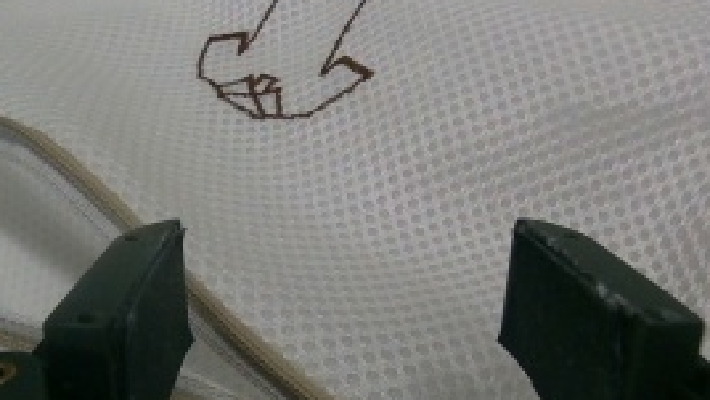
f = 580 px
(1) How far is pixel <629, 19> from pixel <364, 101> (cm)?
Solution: Just about 7.4 centimeters.
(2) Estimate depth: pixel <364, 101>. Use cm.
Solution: The camera is 17.0 centimeters from pixel <364, 101>.
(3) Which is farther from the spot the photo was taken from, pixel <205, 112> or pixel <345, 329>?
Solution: Pixel <205, 112> is further.
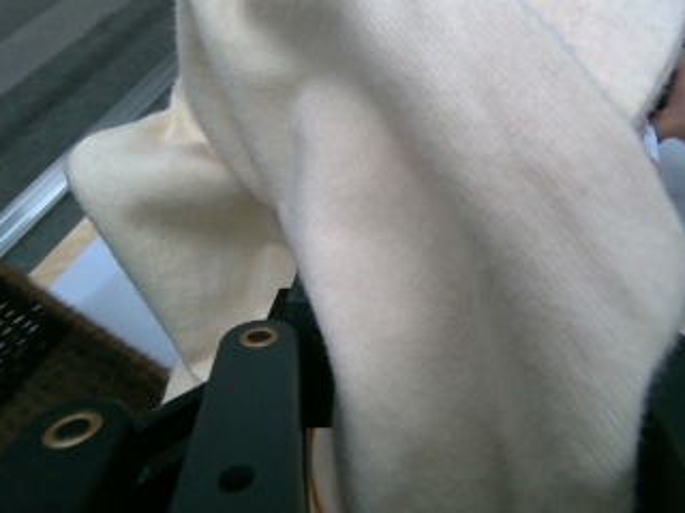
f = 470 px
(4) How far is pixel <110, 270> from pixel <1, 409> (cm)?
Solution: Just about 13.6 centimeters.
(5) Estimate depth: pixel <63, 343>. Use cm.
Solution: The camera is 41.4 centimeters from pixel <63, 343>.
